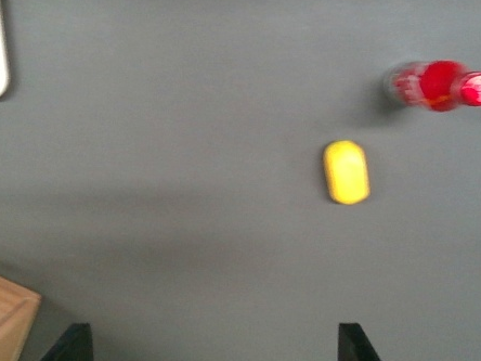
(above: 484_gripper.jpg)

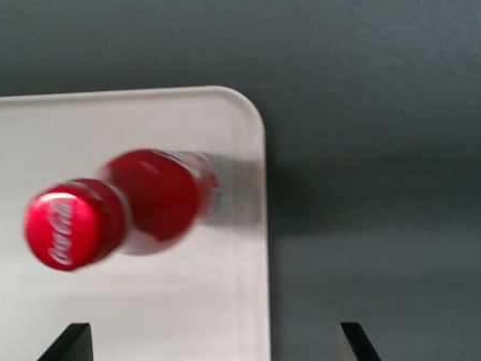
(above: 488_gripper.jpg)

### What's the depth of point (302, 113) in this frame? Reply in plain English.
Its depth is about 0.297 m.

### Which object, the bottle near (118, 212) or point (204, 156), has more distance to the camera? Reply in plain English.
It would be point (204, 156).

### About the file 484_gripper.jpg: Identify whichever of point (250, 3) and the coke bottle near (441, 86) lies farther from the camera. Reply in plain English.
Point (250, 3), I'd say.

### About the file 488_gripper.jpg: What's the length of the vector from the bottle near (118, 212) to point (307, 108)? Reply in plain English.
Close to 0.195 m.

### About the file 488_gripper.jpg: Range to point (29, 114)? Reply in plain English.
Approximately 0.309 m.

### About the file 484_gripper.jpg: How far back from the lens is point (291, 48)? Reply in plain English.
The depth is 0.510 m.

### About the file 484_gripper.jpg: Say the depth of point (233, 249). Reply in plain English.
I'd say 0.579 m.

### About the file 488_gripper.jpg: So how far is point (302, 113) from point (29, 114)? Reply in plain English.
I get 0.201 m.

